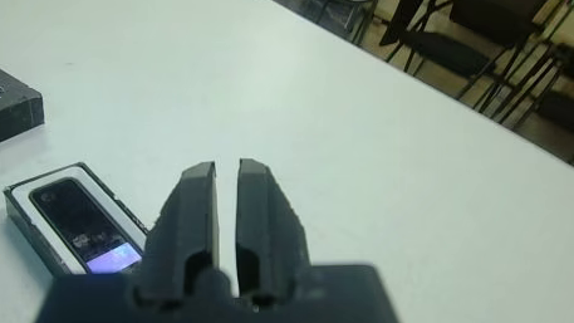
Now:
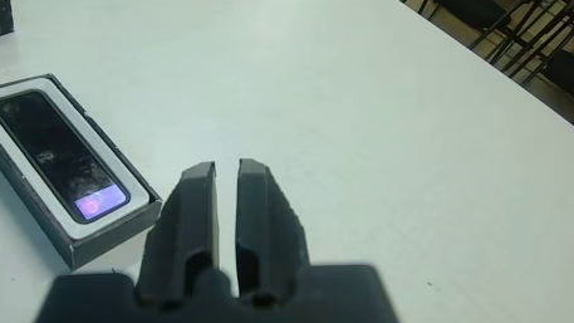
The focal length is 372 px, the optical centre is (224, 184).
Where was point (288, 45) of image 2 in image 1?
[290, 115]
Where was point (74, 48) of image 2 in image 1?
[98, 134]
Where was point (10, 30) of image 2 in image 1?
[41, 122]
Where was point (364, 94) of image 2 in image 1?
[366, 155]
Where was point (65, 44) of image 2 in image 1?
[90, 131]
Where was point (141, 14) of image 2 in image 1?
[155, 98]
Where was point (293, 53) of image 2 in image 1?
[295, 121]
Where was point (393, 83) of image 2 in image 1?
[392, 142]
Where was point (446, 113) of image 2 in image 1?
[446, 167]
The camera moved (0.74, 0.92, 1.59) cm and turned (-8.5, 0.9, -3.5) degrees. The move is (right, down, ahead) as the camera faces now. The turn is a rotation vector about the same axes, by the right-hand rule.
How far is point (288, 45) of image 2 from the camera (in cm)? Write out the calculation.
Match in image 1: (290, 115)
Lens distortion: small
With the camera's turn undone = (290, 115) rotated by (8.5, -0.9, 3.5) degrees = (292, 60)
Parallax in y = 60 - 45 = 15 px
Pixels from centre = 60 - 184 = -124 px
Depth = (focal length * move down - pixels from centre * move ahead) / parallax = (372 * 0.92 - (-124) * 1.59) / 15 = (342.24 - (-197.16)) / 15 = 539.4 / 15 = 36.0 cm
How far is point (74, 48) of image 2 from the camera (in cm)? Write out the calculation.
Match in image 1: (98, 134)
Lens distortion: small
With the camera's turn undone = (98, 134) rotated by (8.5, -0.9, 3.5) degrees = (92, 68)
Parallax in y = 68 - 48 = 20 px
Pixels from centre = 68 - 184 = -116 px
Depth = (focal length * move down - pixels from centre * move ahead) / parallax = (372 * 0.92 - (-116) * 1.59) / 20 = (342.24 - (-184.44)) / 20 = 526.68 / 20 = 26.3 cm
